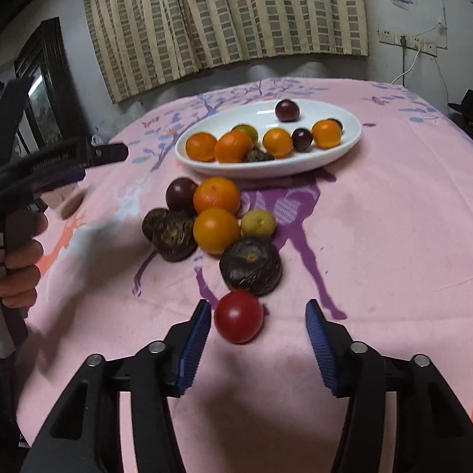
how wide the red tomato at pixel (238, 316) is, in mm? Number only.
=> 30
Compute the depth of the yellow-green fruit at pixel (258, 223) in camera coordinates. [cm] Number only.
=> 17.1
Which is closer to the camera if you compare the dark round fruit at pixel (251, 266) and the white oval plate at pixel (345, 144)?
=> dark round fruit
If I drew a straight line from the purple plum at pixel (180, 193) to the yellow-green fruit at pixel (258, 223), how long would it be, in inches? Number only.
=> 3.5
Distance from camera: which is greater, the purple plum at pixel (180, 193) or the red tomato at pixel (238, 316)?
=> purple plum
